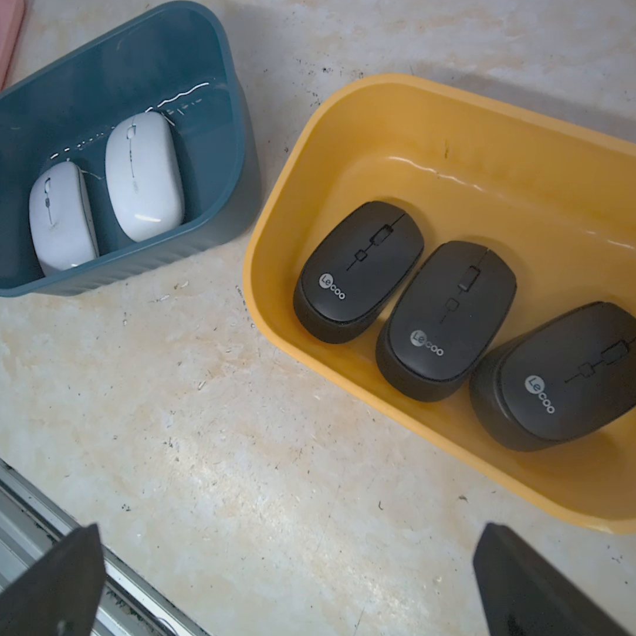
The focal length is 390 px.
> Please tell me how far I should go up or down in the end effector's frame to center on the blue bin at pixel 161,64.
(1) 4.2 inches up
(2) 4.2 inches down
1
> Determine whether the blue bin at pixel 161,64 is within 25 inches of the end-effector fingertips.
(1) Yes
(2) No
1
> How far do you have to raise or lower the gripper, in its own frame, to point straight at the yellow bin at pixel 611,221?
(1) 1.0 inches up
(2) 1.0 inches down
1
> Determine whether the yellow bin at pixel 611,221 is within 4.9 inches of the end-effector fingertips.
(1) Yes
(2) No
2
